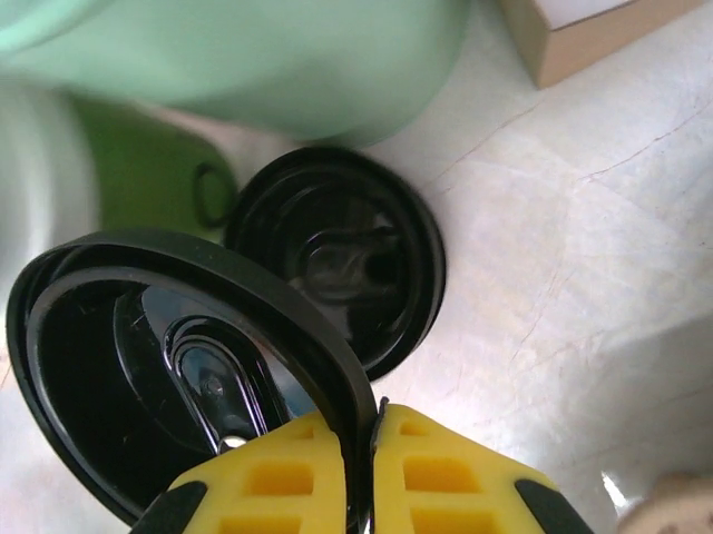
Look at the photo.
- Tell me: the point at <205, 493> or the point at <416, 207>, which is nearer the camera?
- The point at <205, 493>.
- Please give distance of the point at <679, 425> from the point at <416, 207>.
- Roughly 0.126 m.
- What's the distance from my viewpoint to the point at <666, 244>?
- Roughly 0.152 m.
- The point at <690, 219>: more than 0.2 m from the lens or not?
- No.
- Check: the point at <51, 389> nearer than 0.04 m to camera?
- No.
